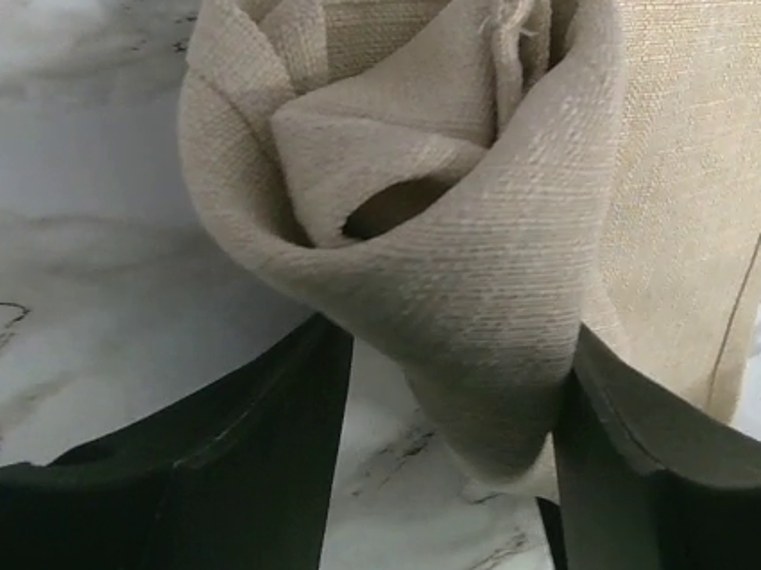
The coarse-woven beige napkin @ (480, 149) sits 6.0 cm from the gripper's fingertips.
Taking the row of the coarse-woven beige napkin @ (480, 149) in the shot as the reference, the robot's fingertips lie below it.
